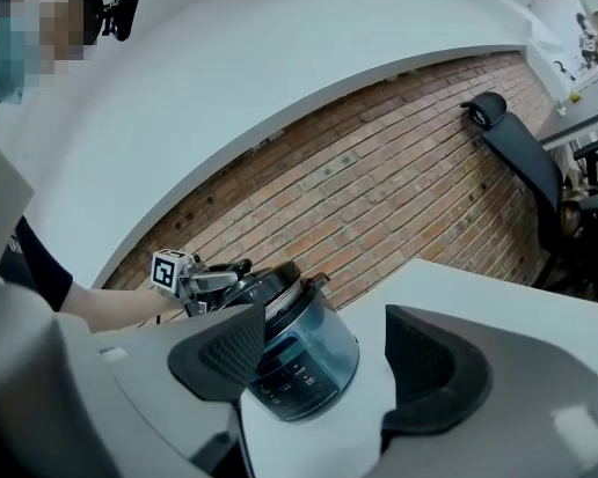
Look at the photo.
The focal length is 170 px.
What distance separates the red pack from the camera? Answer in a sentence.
I'd need a view that shows the red pack, and this one doesn't.
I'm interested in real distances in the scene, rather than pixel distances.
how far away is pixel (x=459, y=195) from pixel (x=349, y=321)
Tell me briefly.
661 mm or so.
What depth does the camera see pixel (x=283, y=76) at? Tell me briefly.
476 mm from the camera.
